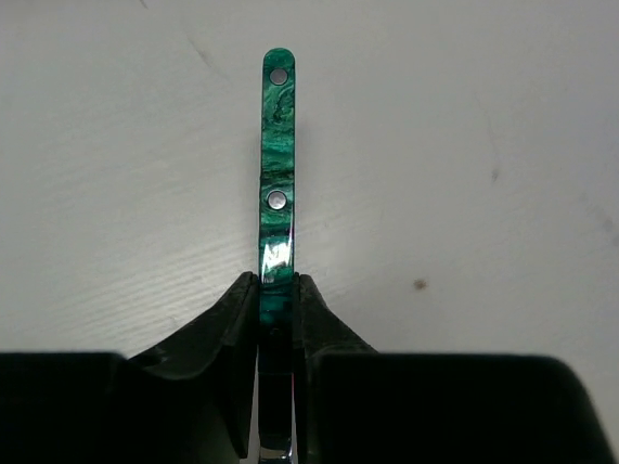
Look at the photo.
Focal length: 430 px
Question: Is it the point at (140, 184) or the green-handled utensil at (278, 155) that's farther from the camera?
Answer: The point at (140, 184)

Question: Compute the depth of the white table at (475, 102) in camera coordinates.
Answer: 240 mm

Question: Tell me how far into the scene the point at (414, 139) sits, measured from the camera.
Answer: 230 mm

